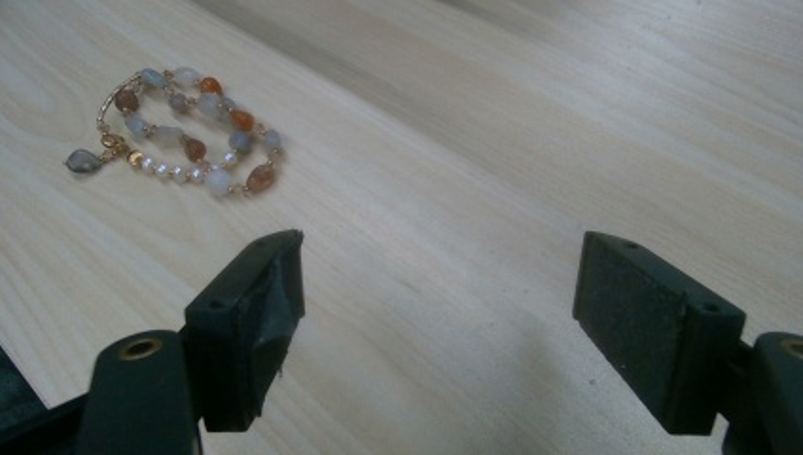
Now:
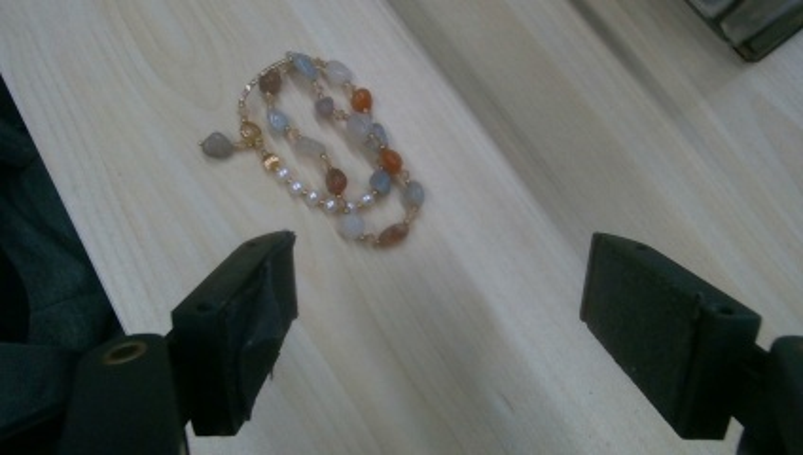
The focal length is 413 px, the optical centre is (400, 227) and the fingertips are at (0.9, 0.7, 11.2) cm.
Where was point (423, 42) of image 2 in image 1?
[258, 34]
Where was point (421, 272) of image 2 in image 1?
[298, 203]
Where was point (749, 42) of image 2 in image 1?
out of view
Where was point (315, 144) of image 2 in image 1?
[172, 129]
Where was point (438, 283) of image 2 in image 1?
[315, 206]
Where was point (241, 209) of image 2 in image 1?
[117, 208]
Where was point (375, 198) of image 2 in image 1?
[238, 156]
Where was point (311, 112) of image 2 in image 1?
[169, 114]
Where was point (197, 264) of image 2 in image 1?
[90, 277]
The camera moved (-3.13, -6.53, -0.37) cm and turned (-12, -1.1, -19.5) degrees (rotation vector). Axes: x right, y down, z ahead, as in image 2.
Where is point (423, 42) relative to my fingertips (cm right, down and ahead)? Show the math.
Match in image 1: (258, 34)
Lens distortion: small
Without the rotation = (258, 34) rotated by (12, 1.1, 19.5) degrees = (345, -125)
Shift in y = -125 - 42 = -167 px
Pixels from centre = -125 - 227 = -352 px
Depth = (focal length · move down - pixels from centre · move ahead) / shift = (413 · (-6.53) - (-352) · (-0.37)) / (-167) = (-2696.89 - 130.24) / (-167) = -2827.13 / (-167) = 16.9 cm
Right of the camera = (x - centre x) · depth / focal length = (423 - 400) · 16.9 / 413 = 0.9 cm
Down from the camera = (y - centre y) · depth / focal length = (42 - 227) · 16.9 / 413 = -7.6 cm
From the fingertips = (right, down, depth) - fingertips = (0.9, -7.6, 16.9) - (0.9, 0.7, 11.2) = (0.0, -8.3, 5.7) cm
Would closing now pinch that exact spot? no
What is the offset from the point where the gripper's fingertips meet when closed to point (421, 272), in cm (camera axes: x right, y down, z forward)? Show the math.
Match in image 1: (298, 203)
Lens distortion: small
Without the rotation = (298, 203) rotated by (12, 1.1, 19.5) degrees = (331, 83)
Shift in y = 83 - 272 = -189 px
Pixels from centre = 83 - 227 = -144 px
Depth = (focal length · move down - pixels from centre · move ahead) / shift = (413 · (-6.53) - (-144) · (-0.37)) / (-189) = (-2696.89 - 53.28) / (-189) = -2750.17 / (-189) = 14.6 cm
Right of the camera = (x - centre x) · depth / focal length = (421 - 400) · 14.6 / 413 = 0.7 cm
Down from the camera = (y - centre y) · depth / focal length = (272 - 227) · 14.6 / 413 = 1.6 cm
From the fingertips = (right, down, depth) - fingertips = (0.7, 1.6, 14.6) - (0.9, 0.7, 11.2) = (-0.2, 0.9, 3.4) cm
Would closing now pinch that exact spot? no
